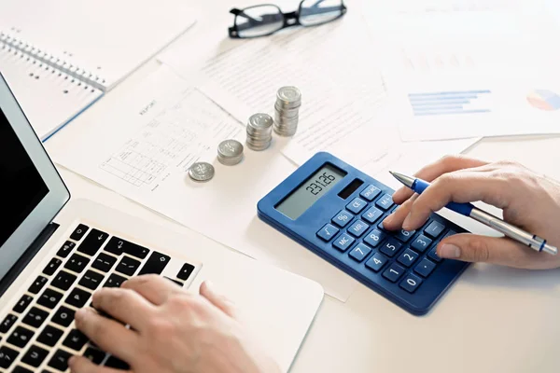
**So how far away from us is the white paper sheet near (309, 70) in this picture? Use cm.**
Approx. 81.5 cm.

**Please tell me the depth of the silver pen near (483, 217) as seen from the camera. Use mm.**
Approx. 648 mm.

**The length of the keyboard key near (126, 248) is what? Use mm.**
Approx. 28 mm.

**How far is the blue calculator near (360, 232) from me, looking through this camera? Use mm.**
Approx. 663 mm.

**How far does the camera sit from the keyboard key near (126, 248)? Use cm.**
Approx. 62.1 cm.

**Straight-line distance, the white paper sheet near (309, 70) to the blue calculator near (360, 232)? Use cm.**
Approx. 20.5 cm.

